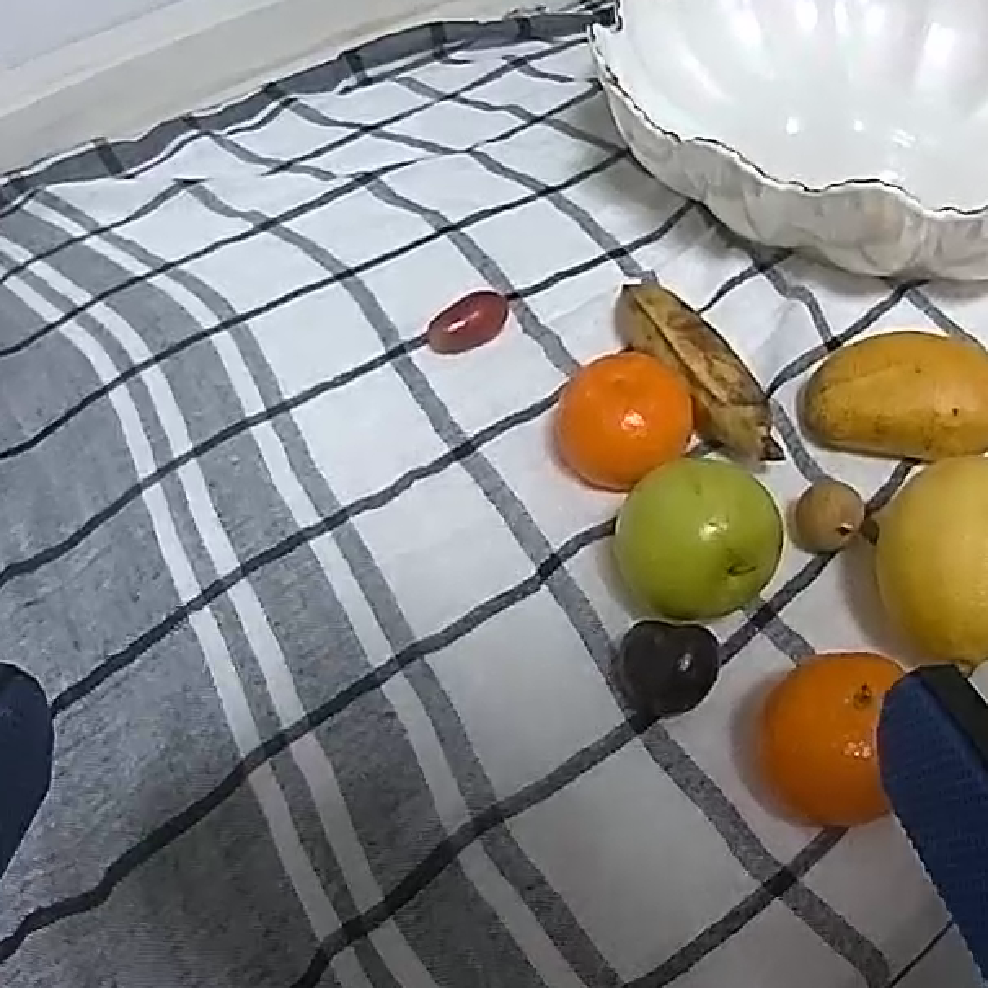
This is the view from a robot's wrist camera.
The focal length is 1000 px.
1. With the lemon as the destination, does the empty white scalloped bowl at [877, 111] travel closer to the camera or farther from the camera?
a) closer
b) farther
a)
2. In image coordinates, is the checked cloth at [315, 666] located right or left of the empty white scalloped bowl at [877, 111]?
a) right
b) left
b)
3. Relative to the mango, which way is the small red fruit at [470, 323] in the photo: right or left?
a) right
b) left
b)
